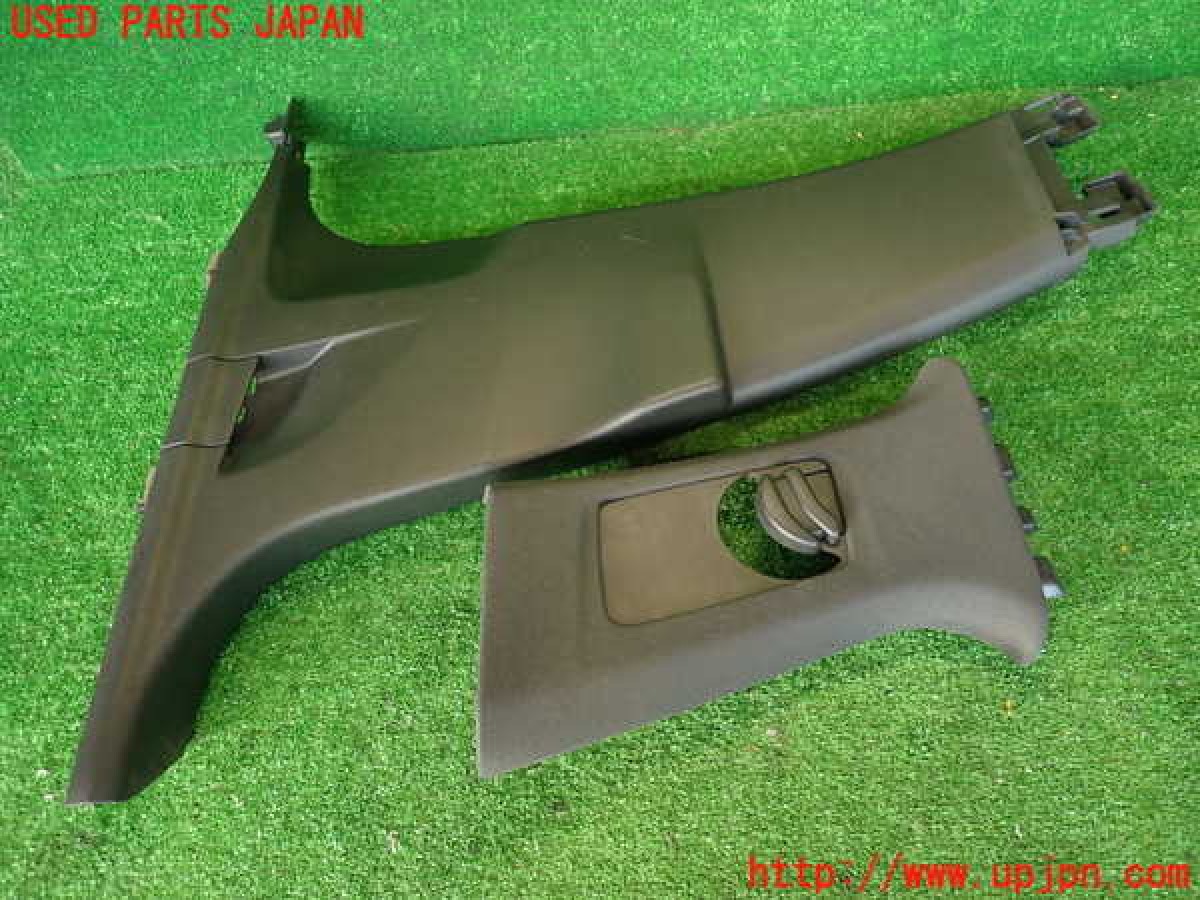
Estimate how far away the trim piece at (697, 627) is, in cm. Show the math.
Opposite edges: (479, 630), (1023, 515)
Physical span ~ 35.8 cm
Span in the image = sqrt((1023 - 479)**2 + (630 - 515)**2) = 556 px
Focal length ~ 870 px
Depth = focal length * physical span / span in the image = 870 * 35.8 / 556 = 56.0 cm
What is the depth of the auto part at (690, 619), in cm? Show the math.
Opposite edges: (478, 698), (1052, 577)
Physical span ~ 37.7 cm
Span in the image = sqrt((1052 - 478)**2 + (698 - 577)**2) = 587 px
Depth = focal length * physical span / span in the image = 870 * 37.7 / 587 = 55.9 cm
